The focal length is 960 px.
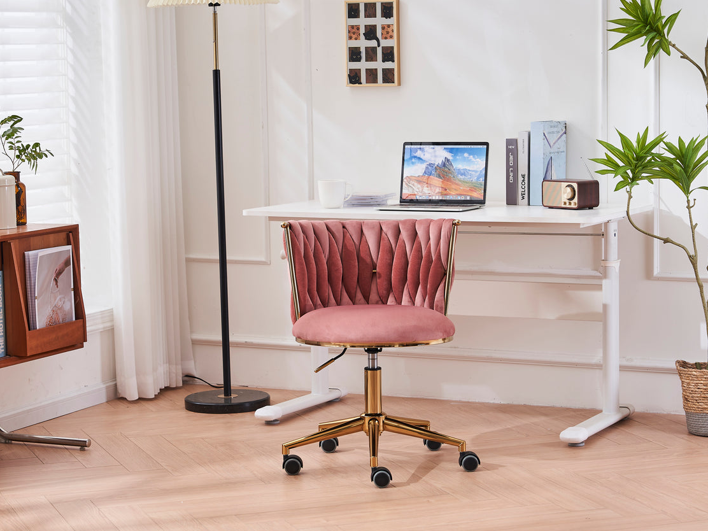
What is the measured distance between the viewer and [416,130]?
154 inches

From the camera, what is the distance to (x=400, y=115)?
12.9 feet

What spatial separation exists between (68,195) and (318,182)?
1.04 m

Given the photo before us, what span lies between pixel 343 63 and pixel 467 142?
0.68 m

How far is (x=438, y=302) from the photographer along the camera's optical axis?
311 cm

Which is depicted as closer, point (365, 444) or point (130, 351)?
point (365, 444)

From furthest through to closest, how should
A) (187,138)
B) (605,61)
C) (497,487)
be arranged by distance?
(187,138) → (605,61) → (497,487)

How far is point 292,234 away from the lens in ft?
10.2

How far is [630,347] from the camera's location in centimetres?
370

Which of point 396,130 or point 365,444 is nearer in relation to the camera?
point 365,444

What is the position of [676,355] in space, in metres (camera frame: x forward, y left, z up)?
(3.64, -1.22, -0.34)

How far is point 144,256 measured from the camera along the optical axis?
3.98m

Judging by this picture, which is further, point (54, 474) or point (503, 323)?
point (503, 323)

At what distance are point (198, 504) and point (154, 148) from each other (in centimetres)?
175

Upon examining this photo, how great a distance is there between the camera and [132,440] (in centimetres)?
345

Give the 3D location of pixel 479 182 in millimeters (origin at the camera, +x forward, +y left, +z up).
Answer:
(3576, -469, 310)

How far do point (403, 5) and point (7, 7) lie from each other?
5.01 feet

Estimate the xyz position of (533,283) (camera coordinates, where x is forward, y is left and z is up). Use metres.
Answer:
(3.58, -0.67, -0.07)

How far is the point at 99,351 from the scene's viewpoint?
4000 millimetres

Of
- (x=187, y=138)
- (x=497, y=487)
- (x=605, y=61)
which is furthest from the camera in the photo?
(x=187, y=138)

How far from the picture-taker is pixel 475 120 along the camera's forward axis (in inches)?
150

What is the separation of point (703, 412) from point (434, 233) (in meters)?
1.14

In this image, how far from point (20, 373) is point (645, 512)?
2.30 m
